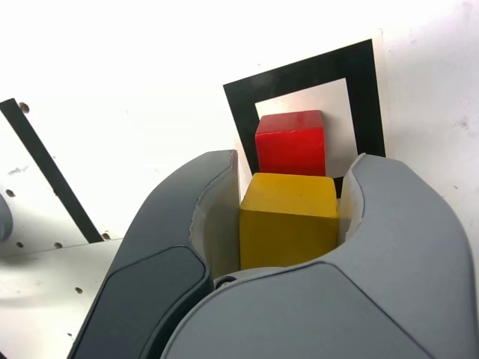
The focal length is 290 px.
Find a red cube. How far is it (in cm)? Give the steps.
Location: (291, 143)
Endpoints: (255, 143), (325, 143)
Span in the image = 325 - 255 = 70 px
Real span ≈ 4.1 cm
Distance = focal length × real span / span in the image = 290 × 4.1 / 70 = 17.0 cm
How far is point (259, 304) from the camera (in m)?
0.06
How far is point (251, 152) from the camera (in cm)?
22.3
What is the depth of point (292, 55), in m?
0.19
